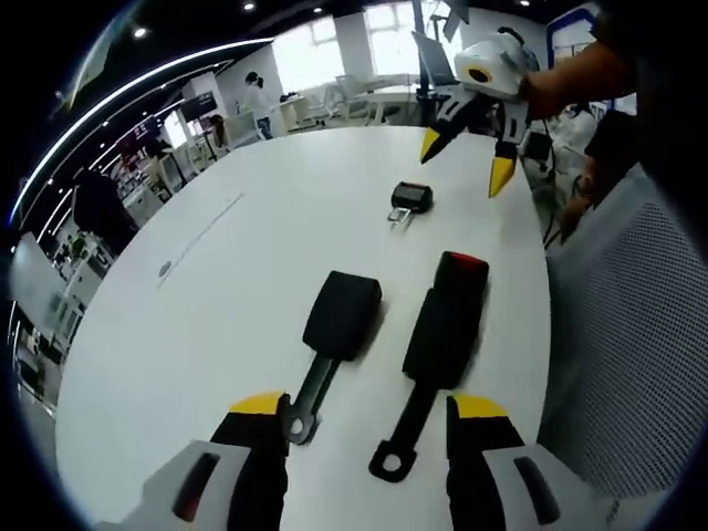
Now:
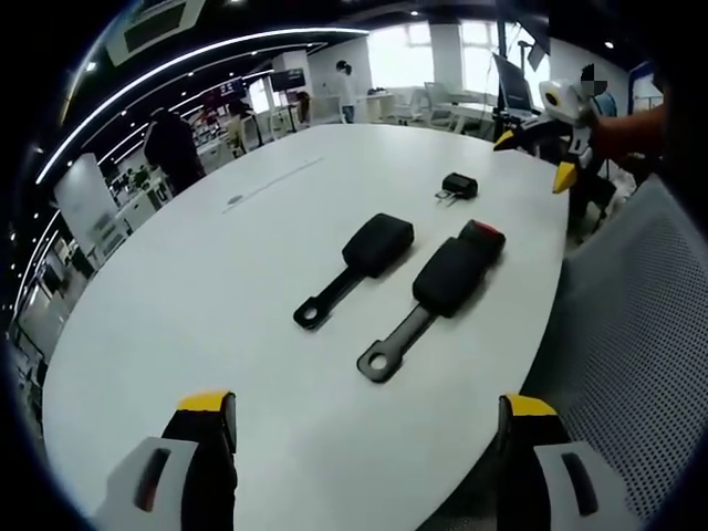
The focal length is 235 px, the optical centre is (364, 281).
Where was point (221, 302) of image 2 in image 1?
[193, 422]
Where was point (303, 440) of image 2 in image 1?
out of view
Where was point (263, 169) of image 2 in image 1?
[186, 222]
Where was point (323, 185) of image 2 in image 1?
[253, 232]
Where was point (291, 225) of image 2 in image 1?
[231, 301]
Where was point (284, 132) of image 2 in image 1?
[205, 161]
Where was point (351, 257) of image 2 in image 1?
[317, 342]
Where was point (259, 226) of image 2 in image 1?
[196, 308]
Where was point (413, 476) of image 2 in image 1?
out of view
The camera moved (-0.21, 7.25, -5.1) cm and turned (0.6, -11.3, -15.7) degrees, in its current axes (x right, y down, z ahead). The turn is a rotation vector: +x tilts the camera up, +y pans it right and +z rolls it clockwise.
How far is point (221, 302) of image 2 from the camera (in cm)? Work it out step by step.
Same point in image 1: (193, 422)
Lens distortion: too large to triangulate
Estimated depth ≈ 24.5 cm
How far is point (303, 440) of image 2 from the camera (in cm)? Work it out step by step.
Same point in image 1: out of view, so can't triangulate
Estimated depth ≈ 14.5 cm
